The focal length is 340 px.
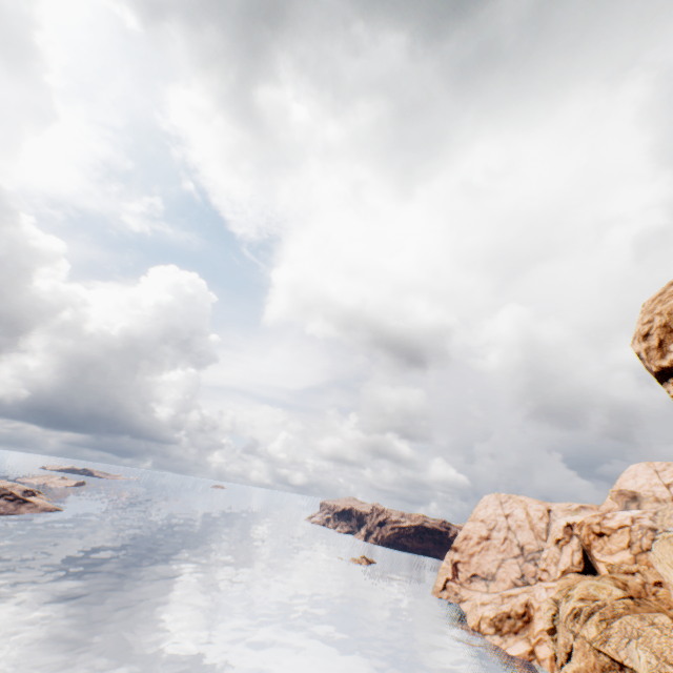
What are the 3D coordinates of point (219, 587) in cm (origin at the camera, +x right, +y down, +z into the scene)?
(-2391, 5115, 6862)

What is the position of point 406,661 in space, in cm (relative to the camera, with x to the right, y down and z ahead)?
(1059, 4927, 5094)

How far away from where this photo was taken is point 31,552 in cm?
7062

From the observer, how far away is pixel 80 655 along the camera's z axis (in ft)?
131

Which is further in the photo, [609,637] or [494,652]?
[494,652]

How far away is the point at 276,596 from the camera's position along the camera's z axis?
68688 mm

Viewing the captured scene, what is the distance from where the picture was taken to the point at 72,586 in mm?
57969

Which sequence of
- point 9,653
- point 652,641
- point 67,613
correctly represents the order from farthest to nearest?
point 67,613
point 652,641
point 9,653

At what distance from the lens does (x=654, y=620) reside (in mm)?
44688

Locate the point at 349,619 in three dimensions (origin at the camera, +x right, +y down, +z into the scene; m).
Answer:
(2.47, 53.22, 63.19)

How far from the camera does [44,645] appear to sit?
133 ft

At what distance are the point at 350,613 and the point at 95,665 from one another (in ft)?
146

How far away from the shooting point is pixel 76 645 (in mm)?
41688

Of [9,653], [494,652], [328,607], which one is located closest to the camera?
[9,653]

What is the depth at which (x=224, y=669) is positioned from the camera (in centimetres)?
4169

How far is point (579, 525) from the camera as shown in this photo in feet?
228

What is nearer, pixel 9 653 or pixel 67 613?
pixel 9 653

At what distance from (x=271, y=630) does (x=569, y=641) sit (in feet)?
146

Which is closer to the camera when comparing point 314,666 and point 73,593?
point 314,666

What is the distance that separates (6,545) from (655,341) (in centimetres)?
11173

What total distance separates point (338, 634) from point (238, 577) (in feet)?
100

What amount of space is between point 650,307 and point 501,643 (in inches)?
3163

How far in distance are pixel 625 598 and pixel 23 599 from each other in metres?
89.6
